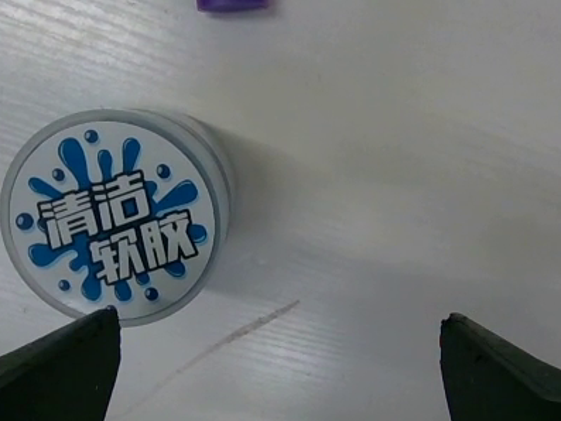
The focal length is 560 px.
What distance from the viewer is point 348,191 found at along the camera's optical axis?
0.759 feet

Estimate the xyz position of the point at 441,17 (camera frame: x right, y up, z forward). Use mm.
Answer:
(63, 75, 220)

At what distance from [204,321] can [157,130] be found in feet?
0.358

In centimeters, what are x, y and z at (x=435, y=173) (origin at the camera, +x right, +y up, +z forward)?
(6.5, 1.5, 23.1)

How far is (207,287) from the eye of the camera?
237 millimetres

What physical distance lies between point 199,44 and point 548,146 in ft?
0.487

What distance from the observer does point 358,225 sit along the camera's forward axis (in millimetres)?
234

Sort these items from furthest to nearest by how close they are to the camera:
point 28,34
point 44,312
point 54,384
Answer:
point 44,312 → point 28,34 → point 54,384

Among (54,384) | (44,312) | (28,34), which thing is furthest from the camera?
(44,312)

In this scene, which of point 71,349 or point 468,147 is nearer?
point 71,349

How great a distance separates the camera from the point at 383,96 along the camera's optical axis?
8.85 inches

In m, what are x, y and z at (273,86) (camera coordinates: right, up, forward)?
(-0.003, 0.048, 0.222)

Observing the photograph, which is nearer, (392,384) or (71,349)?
(71,349)

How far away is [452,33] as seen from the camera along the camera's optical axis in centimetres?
22.1

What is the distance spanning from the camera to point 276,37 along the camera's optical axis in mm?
219

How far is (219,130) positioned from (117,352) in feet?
0.346

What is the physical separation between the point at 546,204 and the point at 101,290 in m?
0.184

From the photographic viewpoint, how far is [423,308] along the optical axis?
243mm

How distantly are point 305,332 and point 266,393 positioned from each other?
35mm

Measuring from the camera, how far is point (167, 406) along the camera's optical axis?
0.247 m

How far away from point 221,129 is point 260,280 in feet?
0.214

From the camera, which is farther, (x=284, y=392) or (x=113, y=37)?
(x=284, y=392)

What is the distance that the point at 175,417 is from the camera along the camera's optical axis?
9.79 inches
